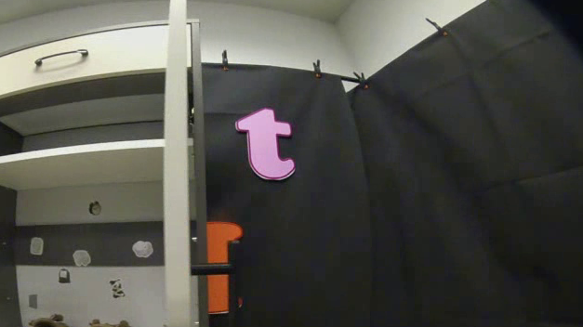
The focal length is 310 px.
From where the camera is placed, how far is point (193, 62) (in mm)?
490

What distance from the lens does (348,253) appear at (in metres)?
0.947

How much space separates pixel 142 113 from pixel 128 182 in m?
0.206

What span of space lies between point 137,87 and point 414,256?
0.958 meters

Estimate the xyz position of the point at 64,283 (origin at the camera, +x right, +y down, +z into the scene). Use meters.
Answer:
(-0.553, 0.320, 0.511)

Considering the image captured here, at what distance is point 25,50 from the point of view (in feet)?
1.454

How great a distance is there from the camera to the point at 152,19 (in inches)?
58.05

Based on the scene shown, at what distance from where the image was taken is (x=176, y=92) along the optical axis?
0.656 ft

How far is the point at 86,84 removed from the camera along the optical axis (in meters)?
0.482

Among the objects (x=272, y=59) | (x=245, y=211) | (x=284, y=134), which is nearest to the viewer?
(x=245, y=211)

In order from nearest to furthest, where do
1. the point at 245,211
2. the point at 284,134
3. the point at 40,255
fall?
1. the point at 40,255
2. the point at 245,211
3. the point at 284,134

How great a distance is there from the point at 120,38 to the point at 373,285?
3.648ft

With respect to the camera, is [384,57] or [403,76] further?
[384,57]

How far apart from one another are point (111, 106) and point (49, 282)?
542mm

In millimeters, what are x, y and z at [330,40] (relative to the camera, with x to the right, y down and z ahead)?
(343, -989, 1929)

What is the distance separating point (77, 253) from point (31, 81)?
0.496 meters

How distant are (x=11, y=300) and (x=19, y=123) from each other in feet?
1.805

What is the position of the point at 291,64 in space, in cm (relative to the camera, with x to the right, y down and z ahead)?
(4.1, -64.1, 161.8)

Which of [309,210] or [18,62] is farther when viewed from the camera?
[309,210]

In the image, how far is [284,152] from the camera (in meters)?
1.020

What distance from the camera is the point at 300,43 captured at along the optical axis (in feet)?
5.866

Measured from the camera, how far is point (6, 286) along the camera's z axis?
41.0 cm
